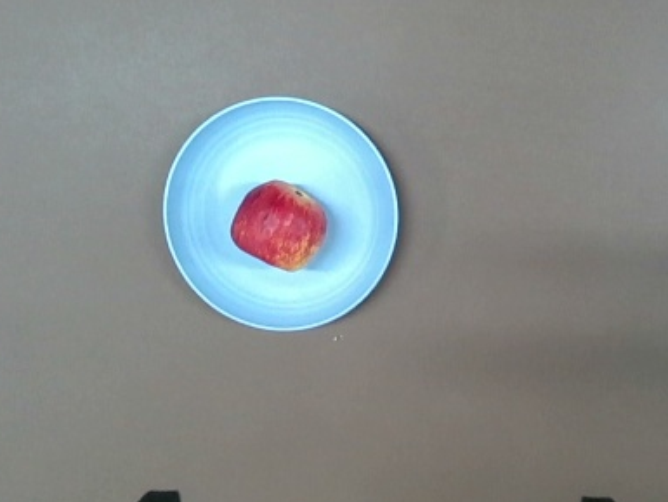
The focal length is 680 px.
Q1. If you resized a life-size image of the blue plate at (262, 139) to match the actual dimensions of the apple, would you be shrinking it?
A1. Yes

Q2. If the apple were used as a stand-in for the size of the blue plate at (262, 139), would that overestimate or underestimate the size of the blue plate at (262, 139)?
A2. Underestimate

